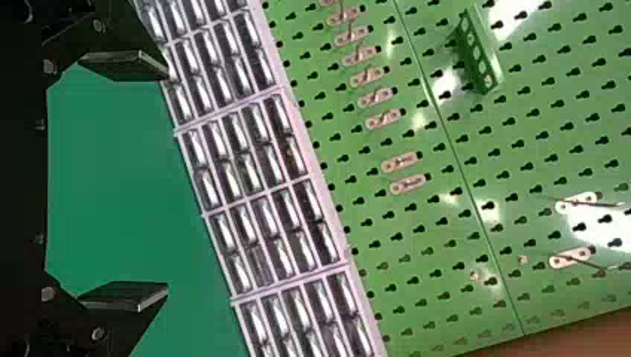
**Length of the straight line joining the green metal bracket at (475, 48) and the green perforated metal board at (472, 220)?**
34.8 cm.

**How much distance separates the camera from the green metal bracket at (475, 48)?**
62.9 cm.

